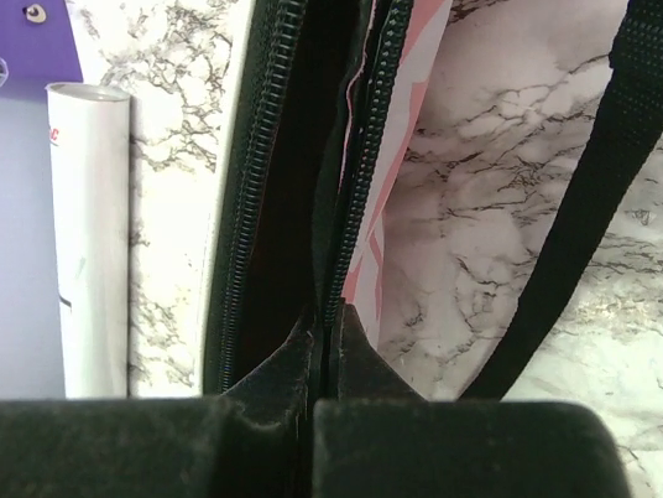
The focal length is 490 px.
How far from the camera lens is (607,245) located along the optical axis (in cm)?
21.6

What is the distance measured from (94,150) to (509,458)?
1.555 ft

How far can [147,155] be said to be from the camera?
1.521ft

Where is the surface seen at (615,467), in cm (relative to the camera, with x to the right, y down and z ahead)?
(1.9, 1.4, 3.1)

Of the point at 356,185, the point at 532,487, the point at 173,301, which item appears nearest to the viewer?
the point at 532,487

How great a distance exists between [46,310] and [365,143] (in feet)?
2.146

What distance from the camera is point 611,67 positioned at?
0.659ft

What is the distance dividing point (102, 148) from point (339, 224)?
394mm

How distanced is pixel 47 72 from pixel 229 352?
0.488 m

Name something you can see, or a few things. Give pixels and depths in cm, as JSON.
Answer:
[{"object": "white tube", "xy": [89, 237], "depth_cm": 47.0}, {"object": "black strap", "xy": [622, 138], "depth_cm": 20.3}]

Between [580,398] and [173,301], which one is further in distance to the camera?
[173,301]

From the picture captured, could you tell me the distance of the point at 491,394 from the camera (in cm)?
27.1

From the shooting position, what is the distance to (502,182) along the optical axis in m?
0.243

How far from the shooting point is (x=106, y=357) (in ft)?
1.797

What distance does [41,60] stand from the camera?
491 mm

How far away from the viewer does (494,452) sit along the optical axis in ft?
0.103

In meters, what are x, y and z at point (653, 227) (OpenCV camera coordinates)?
(0.140, -0.009, 0.202)

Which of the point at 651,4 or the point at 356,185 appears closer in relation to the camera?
the point at 356,185
